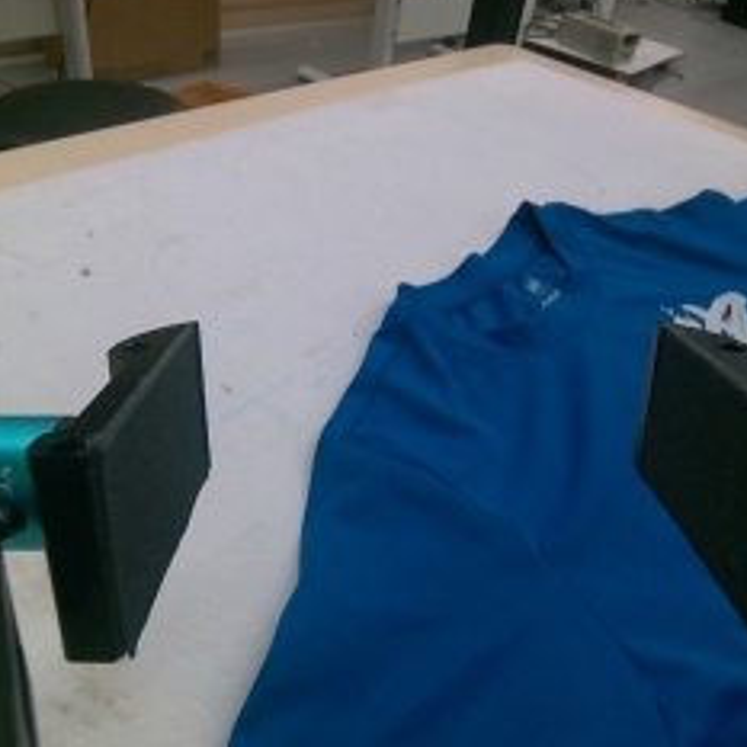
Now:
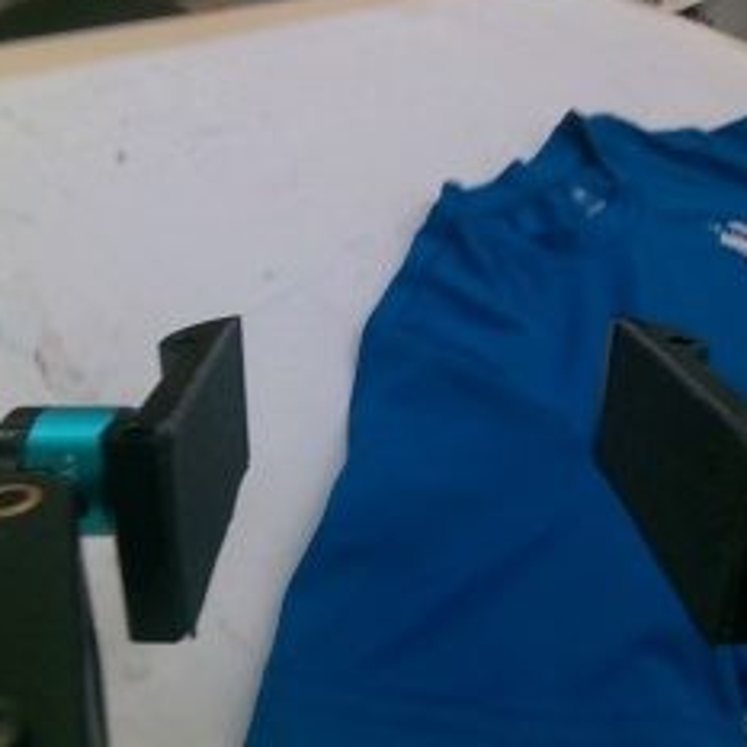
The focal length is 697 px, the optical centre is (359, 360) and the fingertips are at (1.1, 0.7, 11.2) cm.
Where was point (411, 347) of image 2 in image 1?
[364, 461]
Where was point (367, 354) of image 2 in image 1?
[320, 469]
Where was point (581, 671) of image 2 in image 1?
out of view
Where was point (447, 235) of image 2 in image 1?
[401, 338]
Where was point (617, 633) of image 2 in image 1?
out of view
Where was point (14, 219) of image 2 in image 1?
out of view
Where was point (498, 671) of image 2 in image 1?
out of view
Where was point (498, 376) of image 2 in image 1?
[449, 488]
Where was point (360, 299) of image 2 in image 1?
[315, 410]
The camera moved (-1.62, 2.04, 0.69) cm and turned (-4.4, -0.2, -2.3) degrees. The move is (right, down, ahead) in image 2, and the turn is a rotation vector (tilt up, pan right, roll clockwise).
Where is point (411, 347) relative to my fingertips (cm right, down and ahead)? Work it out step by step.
In image 1: (364, 461)
Lens distortion: small
Corrected for the turn = (364, 461) rotated by (4.4, 0.2, 2.3) degrees = (363, 407)
Disparity in y = 407 - 347 = 60 px
Pixels from centre = 407 - 360 = 47 px
Depth = (focal length * move down - pixels from centre * move ahead) / disparity = (697 * 2.04 - 47 * 0.69) / 60 = (1421.88 - 32.43) / 60 = 1389.45 / 60 = 23.2 cm
Right of the camera = (x - centre x) * depth / focal length = (411 - 359) * 23.2 / 697 = 1.7 cm
Down from the camera = (y - centre y) * depth / focal length = (347 - 360) * 23.2 / 697 = -0.4 cm
Offset = (right, down, depth) - fingertips = (1.7, -0.4, 23.2) - (1.1, 0.7, 11.2) = (0.6, -1.1, 12.0) cm
Would the fingertips close on that exact spot? no
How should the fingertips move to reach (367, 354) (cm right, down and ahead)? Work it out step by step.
In image 1: (320, 469)
Lens distortion: small
Corrected for the turn = (320, 469) rotated by (4.4, 0.2, 2.3) degrees = (320, 413)
Disparity in y = 413 - 354 = 59 px
Pixels from centre = 413 - 360 = 53 px
Depth = (focal length * move down - pixels from centre * move ahead) / disparity = (697 * 2.04 - 53 * 0.69) / 59 = (1421.88 - 36.57) / 59 = 1385.31 / 59 = 23.5 cm
Right of the camera = (x - centre x) * depth / focal length = (367 - 359) * 23.5 / 697 = 0.3 cm
Down from the camera = (y - centre y) * depth / focal length = (354 - 360) * 23.5 / 697 = -0.2 cm
Offset = (right, down, depth) - fingertips = (0.3, -0.2, 23.5) - (1.1, 0.7, 11.2) = (-0.8, -0.9, 12.3) cm
Would the fingertips close on that exact spot? no
